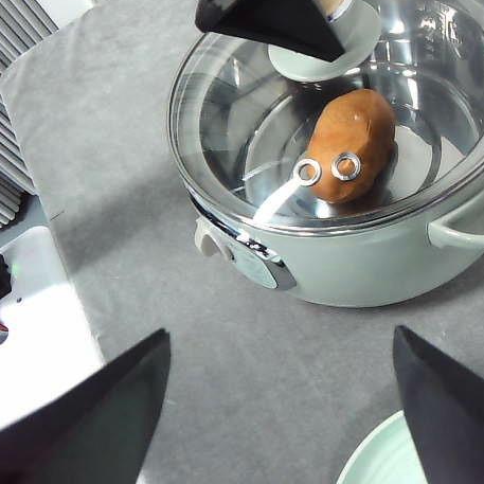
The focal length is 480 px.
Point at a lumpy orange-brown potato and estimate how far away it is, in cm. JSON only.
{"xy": [357, 123], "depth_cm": 33.9}
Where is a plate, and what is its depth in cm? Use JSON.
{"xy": [384, 458], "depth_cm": 31.5}
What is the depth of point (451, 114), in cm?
37.8
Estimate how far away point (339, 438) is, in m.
0.340
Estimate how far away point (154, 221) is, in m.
0.485
